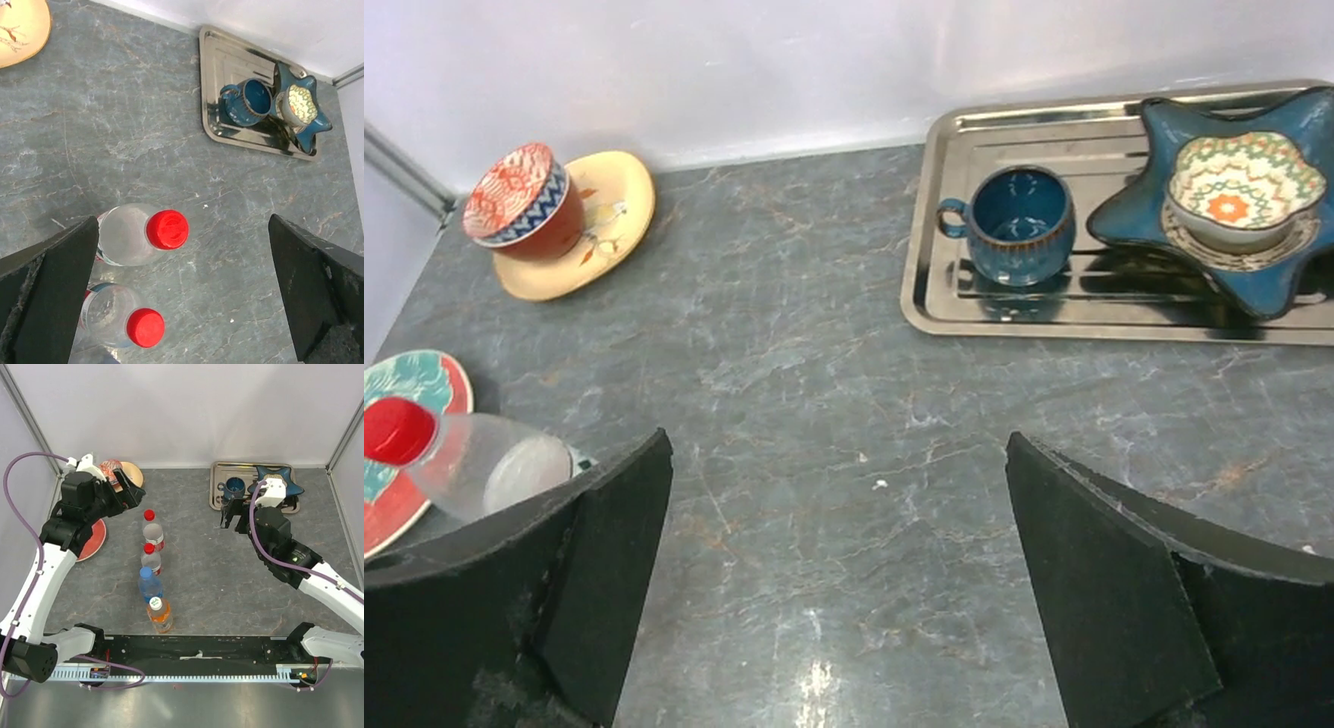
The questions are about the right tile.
TCP to the blue cup at (x=1019, y=225) along tool axis - 13.0 inches
remaining TCP advance to the steel tray at (x=928, y=228) - 14.1 inches
the blue cup at (x=1019, y=225) side relative to gripper (left/right) - right
the steel tray at (x=928, y=228) horizontal side vs hand - right
